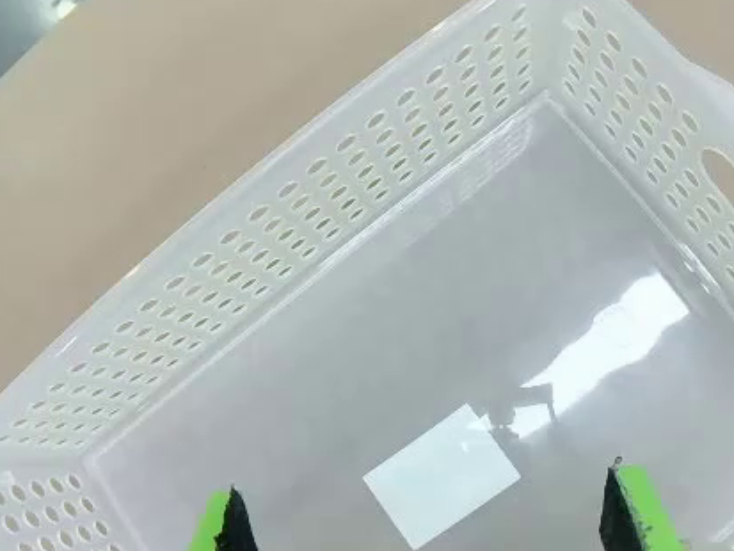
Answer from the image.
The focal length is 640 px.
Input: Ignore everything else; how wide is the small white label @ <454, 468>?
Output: 1.4 inches
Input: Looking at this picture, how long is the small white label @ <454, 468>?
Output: 2.0 inches
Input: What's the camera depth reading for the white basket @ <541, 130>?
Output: 9.9 inches
